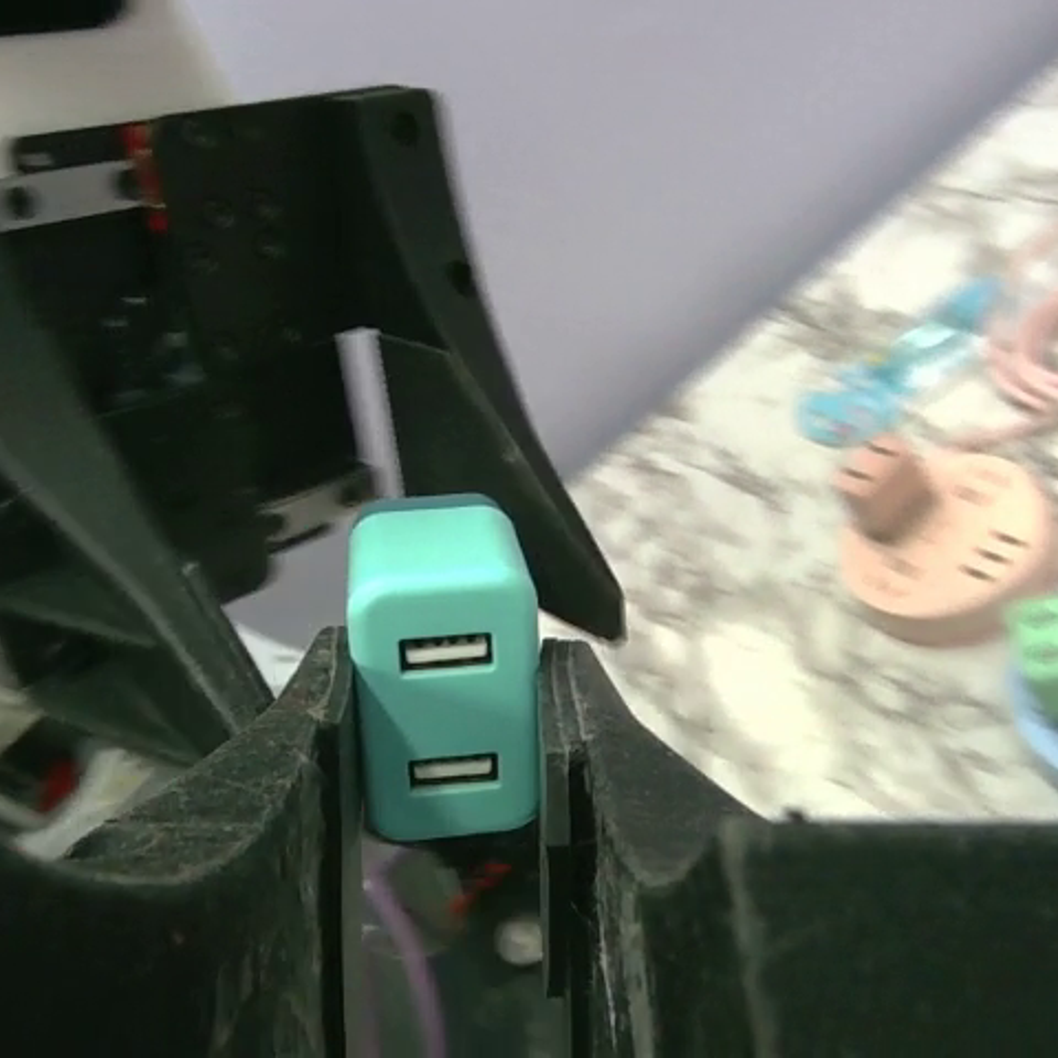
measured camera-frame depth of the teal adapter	5.0 inches.
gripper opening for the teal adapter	1.0 inches.
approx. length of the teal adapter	2.0 inches.
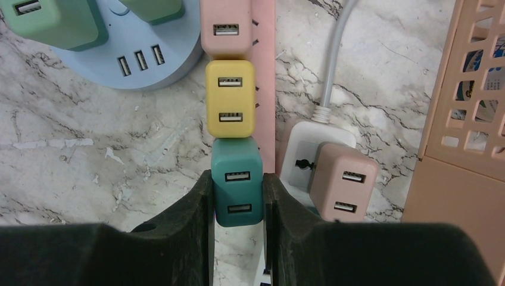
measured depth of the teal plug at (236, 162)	5.0 inches.
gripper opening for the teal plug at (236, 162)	0.9 inches.
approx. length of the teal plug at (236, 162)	1.8 inches.
